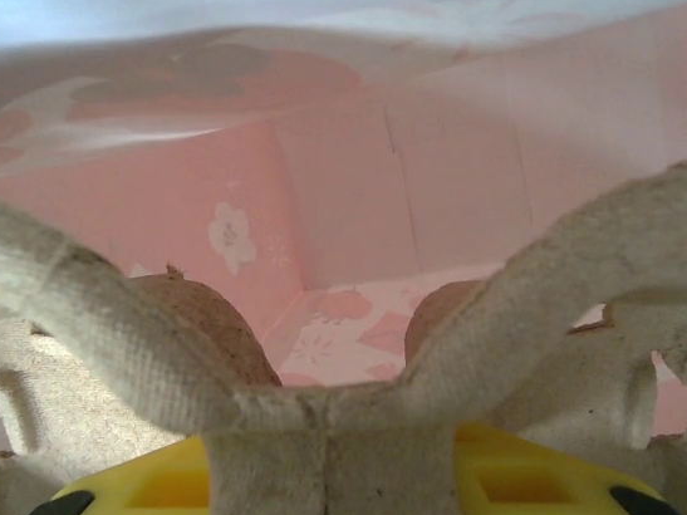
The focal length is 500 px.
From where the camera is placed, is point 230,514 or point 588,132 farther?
point 588,132

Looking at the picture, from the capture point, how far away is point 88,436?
104mm

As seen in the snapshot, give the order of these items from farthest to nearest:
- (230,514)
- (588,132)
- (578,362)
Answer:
1. (588,132)
2. (578,362)
3. (230,514)

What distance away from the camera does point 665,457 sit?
103mm

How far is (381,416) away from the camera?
0.062 meters

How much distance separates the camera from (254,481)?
0.188 feet

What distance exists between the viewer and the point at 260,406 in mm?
62

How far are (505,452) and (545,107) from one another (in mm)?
233

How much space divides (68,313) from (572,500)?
0.066 m

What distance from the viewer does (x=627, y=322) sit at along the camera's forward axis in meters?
0.090

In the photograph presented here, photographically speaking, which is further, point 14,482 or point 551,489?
point 14,482

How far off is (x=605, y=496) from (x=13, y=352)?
0.108 meters

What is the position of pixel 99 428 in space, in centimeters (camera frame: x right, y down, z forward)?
(-5.1, 3.6, 10.2)

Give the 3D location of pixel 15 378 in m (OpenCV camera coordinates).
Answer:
(-0.069, 0.026, 0.103)

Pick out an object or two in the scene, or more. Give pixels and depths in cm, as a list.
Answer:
- pulp cup carrier [107,324]: 6.0 cm

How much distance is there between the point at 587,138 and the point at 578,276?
0.758 ft

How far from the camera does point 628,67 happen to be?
0.245m

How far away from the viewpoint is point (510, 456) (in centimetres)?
7.1
